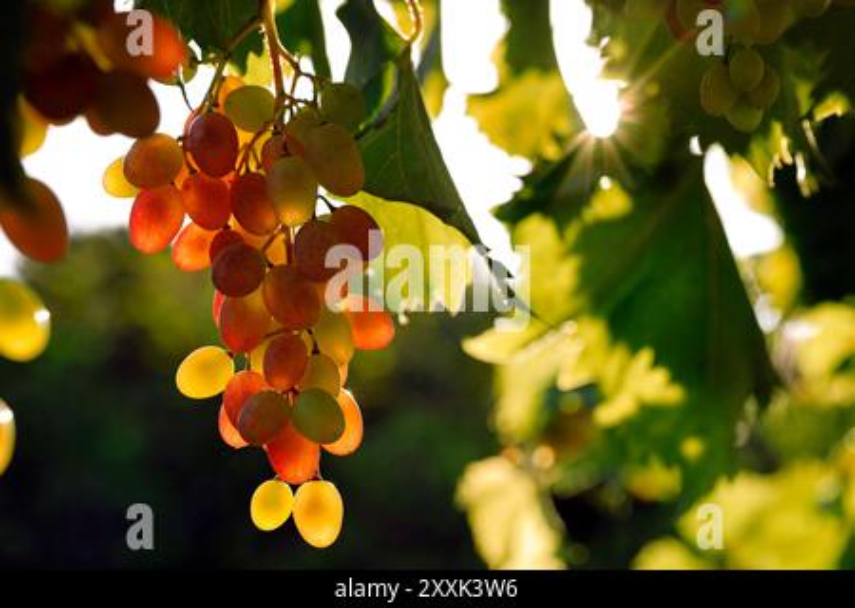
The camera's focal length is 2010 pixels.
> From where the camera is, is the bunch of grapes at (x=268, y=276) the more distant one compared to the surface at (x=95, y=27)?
yes
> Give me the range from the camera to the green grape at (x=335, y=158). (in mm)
717 millimetres
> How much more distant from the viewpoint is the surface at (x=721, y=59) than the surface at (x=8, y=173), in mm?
301 millimetres
